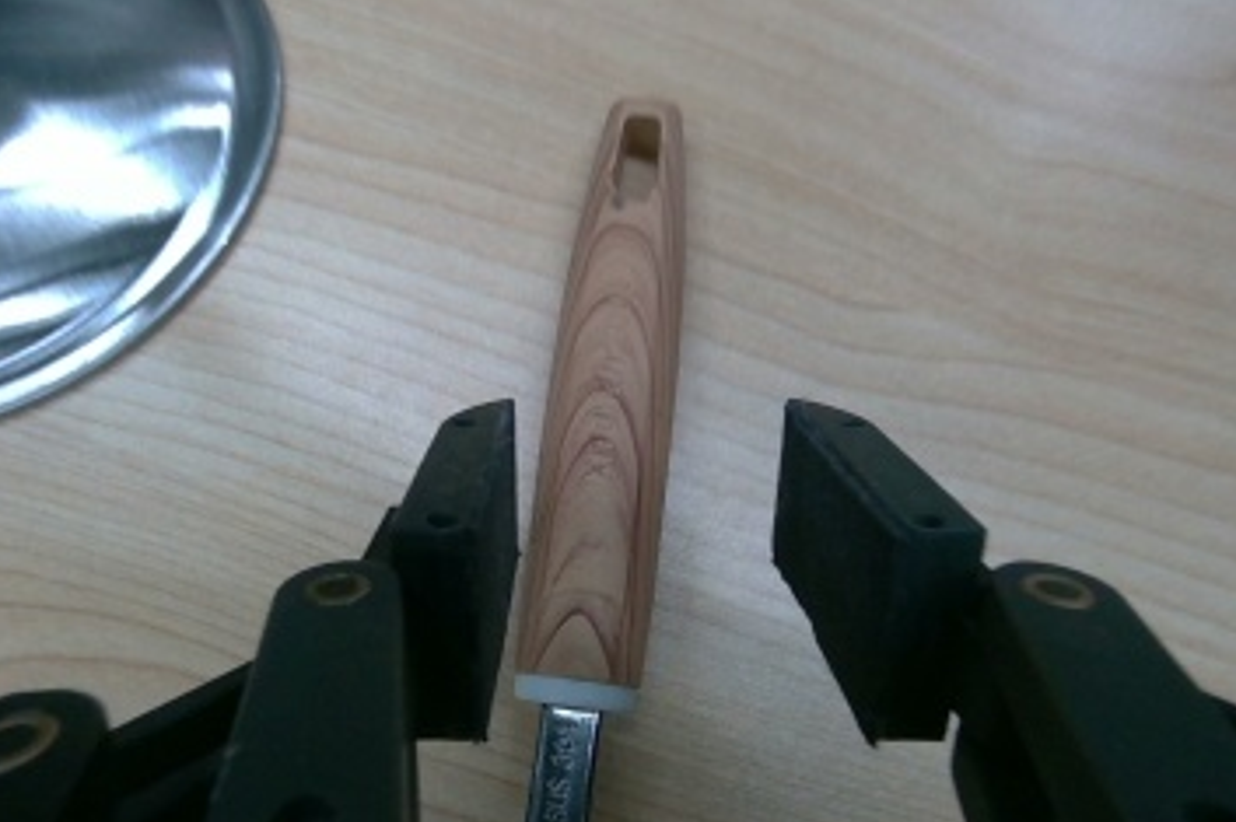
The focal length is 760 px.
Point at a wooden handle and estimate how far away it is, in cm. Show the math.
Pixel: (607, 417)
Opposite edges: (551, 384), (673, 398)
Size in pixels = sqrt((673 - 551)^2 + (398 - 384)^2) = 123 px
Real size: about 2.2 cm
Distance from the camera = focal length * real size / size in pixels = 760 * 2.2 / 123 = 13.6 cm
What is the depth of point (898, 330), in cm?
15.9
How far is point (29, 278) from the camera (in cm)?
14.9
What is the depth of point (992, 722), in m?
0.07
